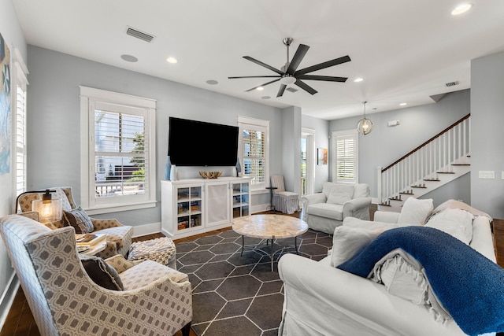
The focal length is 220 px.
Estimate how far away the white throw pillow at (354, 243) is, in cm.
136.8
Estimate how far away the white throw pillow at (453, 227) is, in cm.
166.4
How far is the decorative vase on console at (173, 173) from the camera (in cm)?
394.5
